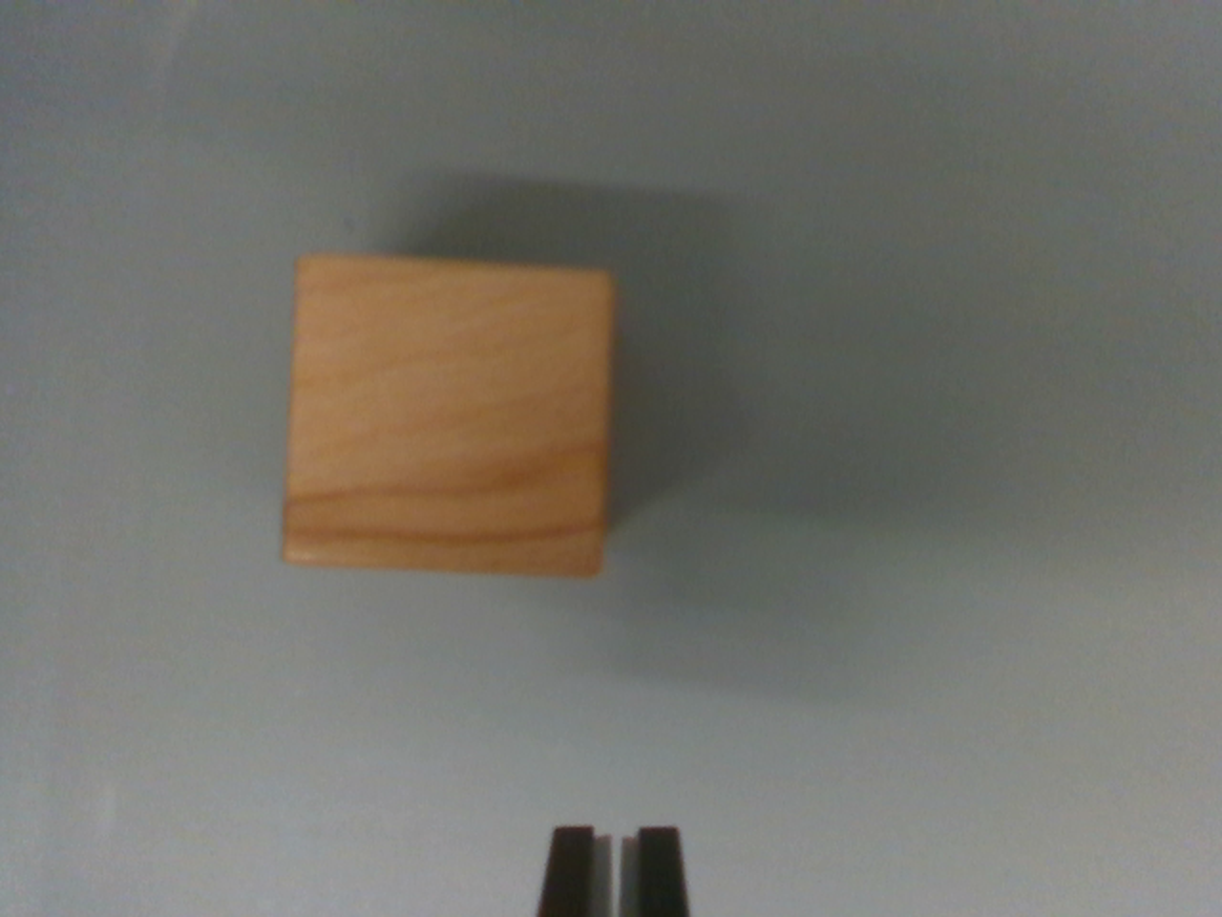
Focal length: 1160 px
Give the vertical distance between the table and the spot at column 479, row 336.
4 cm
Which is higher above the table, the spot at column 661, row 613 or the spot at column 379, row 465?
The spot at column 379, row 465
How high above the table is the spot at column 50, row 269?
0 cm
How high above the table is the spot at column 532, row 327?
4 cm
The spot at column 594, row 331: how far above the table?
4 cm
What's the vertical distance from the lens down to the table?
21 cm
